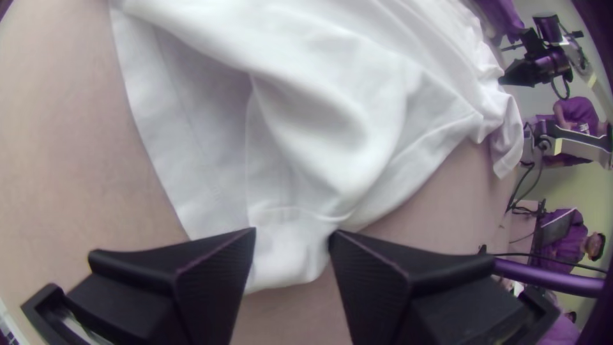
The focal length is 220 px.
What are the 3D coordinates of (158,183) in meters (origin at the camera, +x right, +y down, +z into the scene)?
(-0.071, 0.004, 0.103)

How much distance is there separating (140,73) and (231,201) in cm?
9.4

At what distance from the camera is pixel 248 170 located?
11.8cm

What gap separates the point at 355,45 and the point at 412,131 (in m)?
0.073

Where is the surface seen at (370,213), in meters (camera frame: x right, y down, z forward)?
(0.051, 0.024, 0.133)

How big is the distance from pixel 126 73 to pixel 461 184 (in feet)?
1.053

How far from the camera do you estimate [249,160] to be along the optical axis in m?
0.118

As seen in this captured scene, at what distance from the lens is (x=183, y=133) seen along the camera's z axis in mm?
107

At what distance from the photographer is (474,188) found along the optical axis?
0.215m

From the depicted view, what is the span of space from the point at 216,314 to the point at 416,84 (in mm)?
177

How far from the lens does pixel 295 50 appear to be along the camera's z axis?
4.16 inches

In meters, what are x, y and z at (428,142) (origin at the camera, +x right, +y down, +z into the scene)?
(0.108, -0.027, 0.148)

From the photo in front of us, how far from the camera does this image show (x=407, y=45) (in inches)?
6.53

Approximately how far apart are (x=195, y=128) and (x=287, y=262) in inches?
3.40

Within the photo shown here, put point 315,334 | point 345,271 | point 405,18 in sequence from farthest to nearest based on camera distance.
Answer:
1. point 405,18
2. point 315,334
3. point 345,271

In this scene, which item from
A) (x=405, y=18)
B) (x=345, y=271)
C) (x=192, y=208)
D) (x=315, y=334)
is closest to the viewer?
(x=345, y=271)

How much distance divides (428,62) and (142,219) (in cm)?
27.8

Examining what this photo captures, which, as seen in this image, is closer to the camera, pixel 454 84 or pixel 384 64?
pixel 384 64

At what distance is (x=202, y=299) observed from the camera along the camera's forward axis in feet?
0.168

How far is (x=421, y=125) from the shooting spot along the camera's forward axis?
0.473 feet

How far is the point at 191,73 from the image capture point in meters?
0.107

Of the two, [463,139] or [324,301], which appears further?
[463,139]

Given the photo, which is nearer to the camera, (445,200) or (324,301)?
(324,301)
